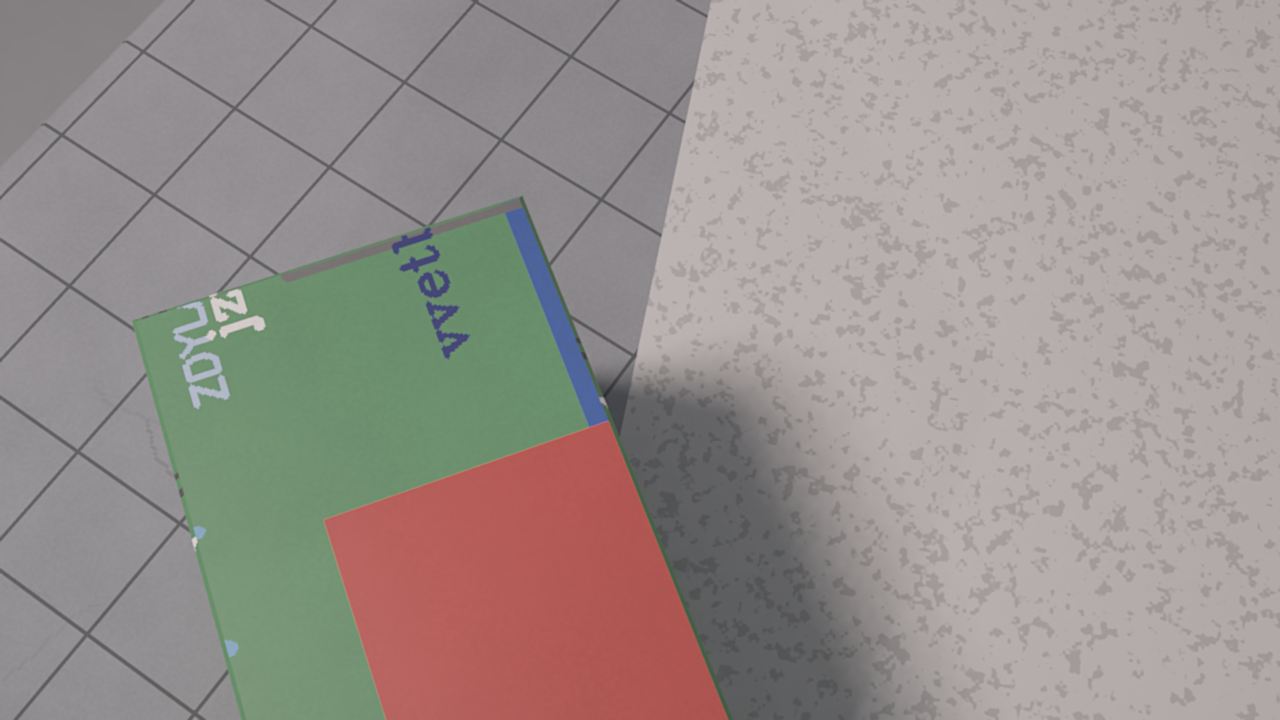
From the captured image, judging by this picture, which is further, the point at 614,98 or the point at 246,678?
the point at 614,98

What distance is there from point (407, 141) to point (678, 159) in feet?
0.202

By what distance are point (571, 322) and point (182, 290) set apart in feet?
0.406

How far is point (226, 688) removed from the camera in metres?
0.303

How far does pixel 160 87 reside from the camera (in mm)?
359

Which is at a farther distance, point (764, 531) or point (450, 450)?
point (764, 531)

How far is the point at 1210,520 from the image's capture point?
31.9 cm

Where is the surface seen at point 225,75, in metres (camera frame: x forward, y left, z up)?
(0.361, 0.096, 0.066)

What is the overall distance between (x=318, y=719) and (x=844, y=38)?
0.699 feet

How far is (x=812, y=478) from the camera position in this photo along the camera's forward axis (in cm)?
32.2

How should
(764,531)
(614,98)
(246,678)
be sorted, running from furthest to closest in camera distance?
1. (614,98)
2. (764,531)
3. (246,678)

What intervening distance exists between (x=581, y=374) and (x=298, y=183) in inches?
5.08

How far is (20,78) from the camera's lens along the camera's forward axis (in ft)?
4.238

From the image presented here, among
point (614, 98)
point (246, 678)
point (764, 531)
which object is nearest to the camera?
point (246, 678)

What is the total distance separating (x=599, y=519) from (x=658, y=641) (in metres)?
0.021

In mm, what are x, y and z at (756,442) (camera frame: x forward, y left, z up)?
(325, -24, -17)

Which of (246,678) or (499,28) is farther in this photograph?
(499,28)

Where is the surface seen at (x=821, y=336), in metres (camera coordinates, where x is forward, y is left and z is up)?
(0.335, -0.039, 0.005)

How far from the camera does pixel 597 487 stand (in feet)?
0.787

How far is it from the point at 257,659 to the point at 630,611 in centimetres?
5.5

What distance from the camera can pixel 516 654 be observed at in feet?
0.752

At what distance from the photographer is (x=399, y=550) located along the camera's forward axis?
235mm

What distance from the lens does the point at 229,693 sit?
30.3 centimetres
